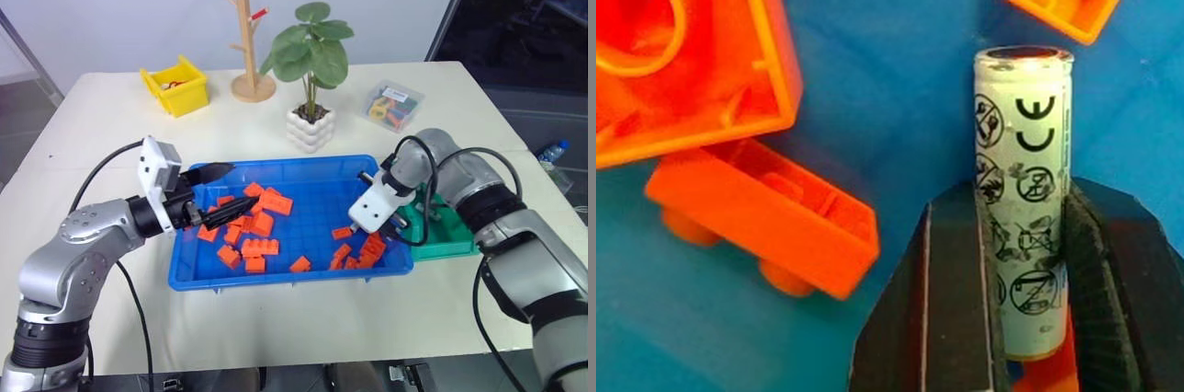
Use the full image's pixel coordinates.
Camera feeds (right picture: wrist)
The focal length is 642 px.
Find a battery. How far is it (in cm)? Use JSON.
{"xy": [1022, 196], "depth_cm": 9.2}
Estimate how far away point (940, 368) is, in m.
0.062
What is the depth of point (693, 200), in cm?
8.9
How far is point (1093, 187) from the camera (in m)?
0.098
